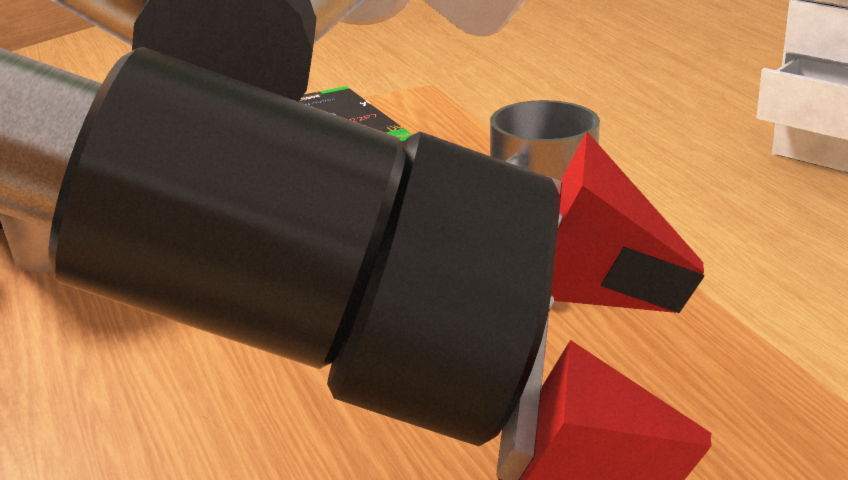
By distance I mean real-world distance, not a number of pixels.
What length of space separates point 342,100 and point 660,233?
62.9 centimetres

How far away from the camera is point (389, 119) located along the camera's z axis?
91.6 cm

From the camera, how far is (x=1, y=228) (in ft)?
2.607

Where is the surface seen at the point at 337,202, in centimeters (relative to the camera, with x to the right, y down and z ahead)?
(-2.2, -0.9, 29.4)

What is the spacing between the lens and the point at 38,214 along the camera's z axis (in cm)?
30.8

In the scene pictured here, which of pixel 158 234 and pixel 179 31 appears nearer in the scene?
pixel 158 234

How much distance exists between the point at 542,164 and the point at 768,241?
175.5cm

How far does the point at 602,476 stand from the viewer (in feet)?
0.979

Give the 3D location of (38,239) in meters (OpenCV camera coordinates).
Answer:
(-0.236, 0.000, 0.725)

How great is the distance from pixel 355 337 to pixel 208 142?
60 mm

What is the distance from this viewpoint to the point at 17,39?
3.584 m

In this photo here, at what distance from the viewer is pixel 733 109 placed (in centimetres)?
299.2

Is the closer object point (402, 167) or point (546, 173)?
point (402, 167)

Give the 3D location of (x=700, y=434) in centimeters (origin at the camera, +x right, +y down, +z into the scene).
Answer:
(7.1, 5.0, 30.4)

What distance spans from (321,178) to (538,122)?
1.614 ft

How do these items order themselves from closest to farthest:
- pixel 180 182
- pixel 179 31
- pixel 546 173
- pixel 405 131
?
pixel 180 182
pixel 179 31
pixel 546 173
pixel 405 131

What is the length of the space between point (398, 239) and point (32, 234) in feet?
1.596

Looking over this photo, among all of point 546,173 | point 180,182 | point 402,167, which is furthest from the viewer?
point 546,173

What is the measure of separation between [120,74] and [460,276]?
99 mm

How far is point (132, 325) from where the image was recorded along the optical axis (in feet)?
2.228

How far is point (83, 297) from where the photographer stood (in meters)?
0.709

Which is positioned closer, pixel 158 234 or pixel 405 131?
pixel 158 234

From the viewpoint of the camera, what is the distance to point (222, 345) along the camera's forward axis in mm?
657
